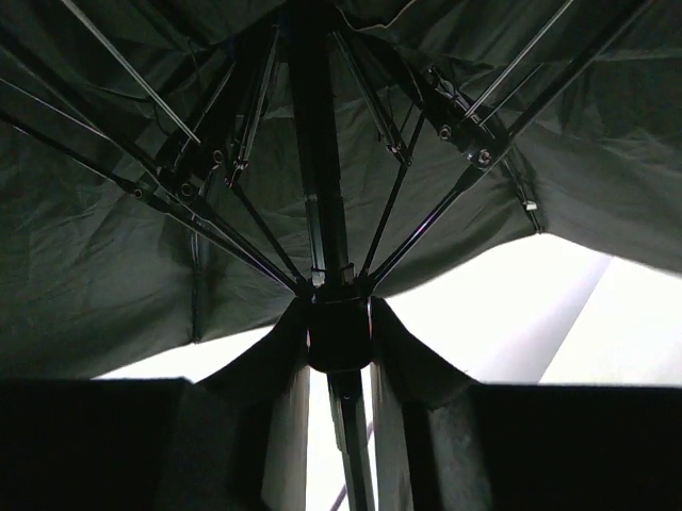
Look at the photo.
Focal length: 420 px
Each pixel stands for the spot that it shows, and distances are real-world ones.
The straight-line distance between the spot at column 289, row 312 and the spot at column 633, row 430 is 3.9 in.
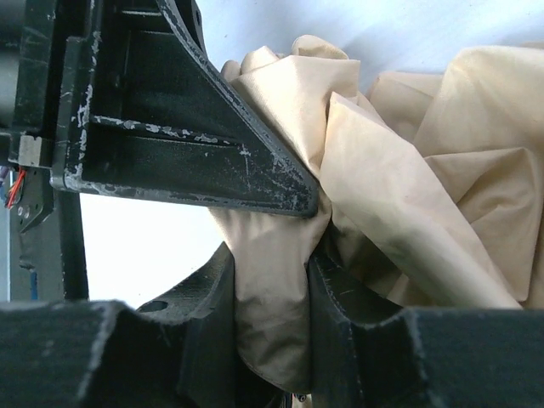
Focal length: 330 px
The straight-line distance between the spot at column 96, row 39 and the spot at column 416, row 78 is 5.1 in.
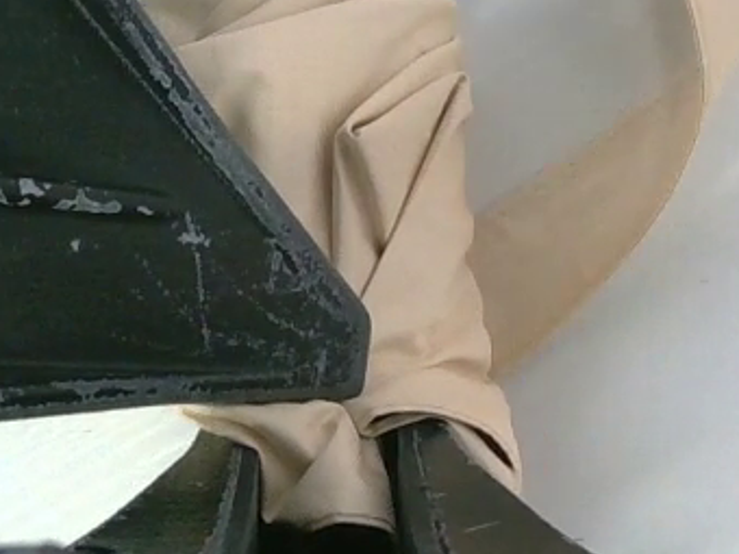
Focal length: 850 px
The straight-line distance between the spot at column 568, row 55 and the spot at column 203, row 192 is 4.3 in.
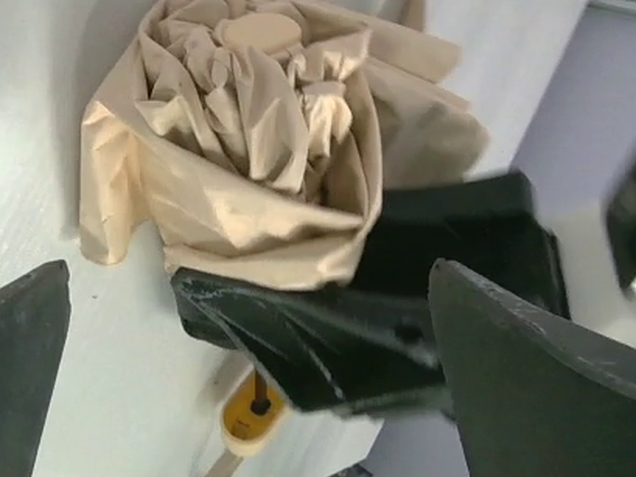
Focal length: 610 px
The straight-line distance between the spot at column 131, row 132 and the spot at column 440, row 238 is 4.8 in.
